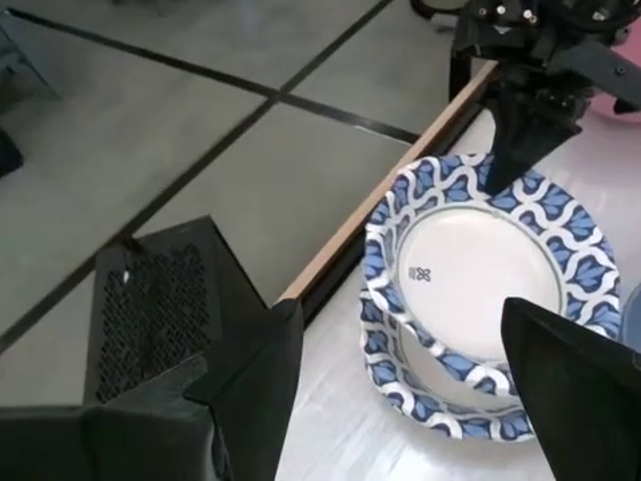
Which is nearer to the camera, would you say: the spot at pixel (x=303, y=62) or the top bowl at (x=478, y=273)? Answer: The top bowl at (x=478, y=273)
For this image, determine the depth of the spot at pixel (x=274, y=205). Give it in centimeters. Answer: 172.1 cm
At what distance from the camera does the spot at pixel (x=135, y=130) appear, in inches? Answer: 87.7 in
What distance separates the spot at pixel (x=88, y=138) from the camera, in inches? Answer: 88.8 in
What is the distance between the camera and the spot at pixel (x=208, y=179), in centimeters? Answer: 189.3 cm
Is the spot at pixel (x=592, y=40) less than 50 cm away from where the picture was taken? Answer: Yes
